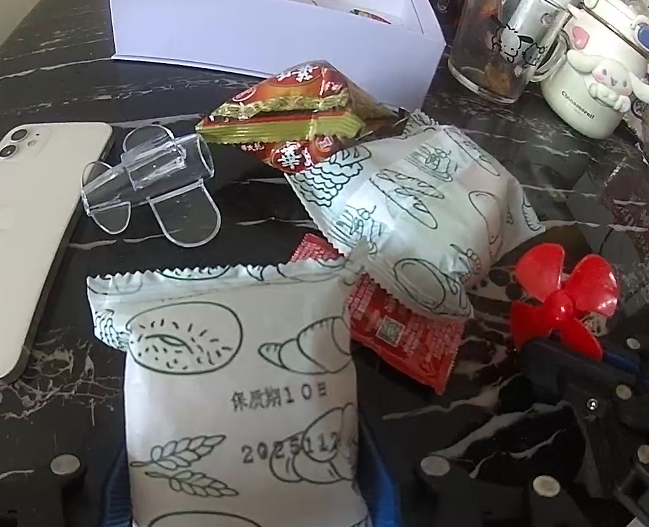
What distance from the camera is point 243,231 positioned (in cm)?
16.6

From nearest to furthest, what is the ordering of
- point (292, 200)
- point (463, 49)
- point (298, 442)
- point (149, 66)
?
point (298, 442) → point (292, 200) → point (149, 66) → point (463, 49)

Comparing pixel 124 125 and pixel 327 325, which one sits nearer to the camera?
pixel 327 325

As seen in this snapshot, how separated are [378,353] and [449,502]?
0.077 m

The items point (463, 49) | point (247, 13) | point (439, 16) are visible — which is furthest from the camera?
point (439, 16)

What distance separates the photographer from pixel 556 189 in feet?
0.829

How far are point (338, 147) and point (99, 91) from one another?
17.0 cm

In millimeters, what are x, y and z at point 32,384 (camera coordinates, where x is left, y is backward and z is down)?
(102, -107, 43)

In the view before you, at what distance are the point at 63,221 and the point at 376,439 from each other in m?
0.145

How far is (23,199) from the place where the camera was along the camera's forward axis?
0.461 feet

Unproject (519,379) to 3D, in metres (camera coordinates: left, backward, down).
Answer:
(-0.089, -0.156, 0.049)

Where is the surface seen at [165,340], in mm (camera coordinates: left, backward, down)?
(35, -81, 17)

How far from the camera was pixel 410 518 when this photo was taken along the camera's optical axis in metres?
0.066

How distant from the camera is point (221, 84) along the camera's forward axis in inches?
9.09

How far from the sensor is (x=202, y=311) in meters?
0.087

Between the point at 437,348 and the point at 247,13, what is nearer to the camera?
the point at 437,348

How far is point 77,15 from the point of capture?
0.932 ft

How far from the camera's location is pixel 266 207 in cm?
17.7

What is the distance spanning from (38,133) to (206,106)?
9.9 centimetres

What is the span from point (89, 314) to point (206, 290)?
0.234ft

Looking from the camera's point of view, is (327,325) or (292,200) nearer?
(327,325)

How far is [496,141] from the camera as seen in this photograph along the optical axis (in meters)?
0.266

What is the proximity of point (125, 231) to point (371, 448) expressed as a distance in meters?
0.130
